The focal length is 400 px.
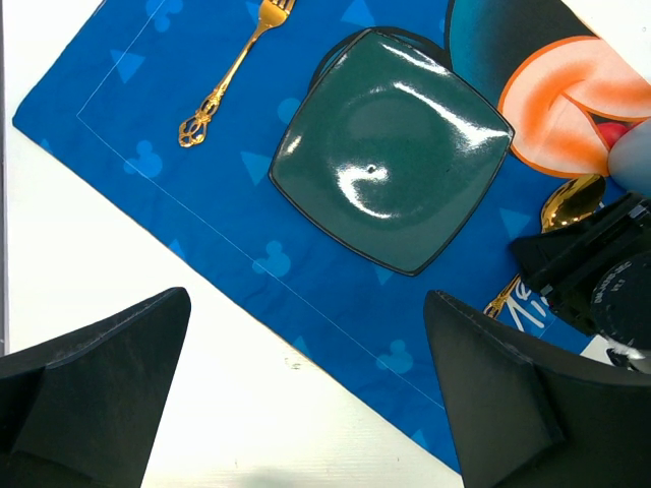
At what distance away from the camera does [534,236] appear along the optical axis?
13.85 inches

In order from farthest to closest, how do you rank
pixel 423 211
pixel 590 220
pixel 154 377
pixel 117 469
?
pixel 423 211
pixel 590 220
pixel 154 377
pixel 117 469

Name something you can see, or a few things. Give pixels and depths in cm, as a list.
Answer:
- gold fork [235, 71]: 37.4 cm

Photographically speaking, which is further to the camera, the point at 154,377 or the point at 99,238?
the point at 99,238

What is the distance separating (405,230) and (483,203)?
0.085 metres

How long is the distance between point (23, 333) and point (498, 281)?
0.473m

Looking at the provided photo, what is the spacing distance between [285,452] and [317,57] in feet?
1.280

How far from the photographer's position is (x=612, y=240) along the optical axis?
27.6cm

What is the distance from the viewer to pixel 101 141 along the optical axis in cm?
37.5

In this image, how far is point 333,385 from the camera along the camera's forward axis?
1.301 ft

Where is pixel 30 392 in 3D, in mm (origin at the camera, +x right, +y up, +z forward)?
(-51, -25, 69)

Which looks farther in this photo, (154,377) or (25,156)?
(25,156)

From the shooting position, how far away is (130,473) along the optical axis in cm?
10.4

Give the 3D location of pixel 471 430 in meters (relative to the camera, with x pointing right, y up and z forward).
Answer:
(0.039, -0.047, 0.103)

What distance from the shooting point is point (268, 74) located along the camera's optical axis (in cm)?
37.4

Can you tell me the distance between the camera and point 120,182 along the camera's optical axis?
14.90 inches

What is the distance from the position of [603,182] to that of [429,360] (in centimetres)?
23.4

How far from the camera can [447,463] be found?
40.1 centimetres
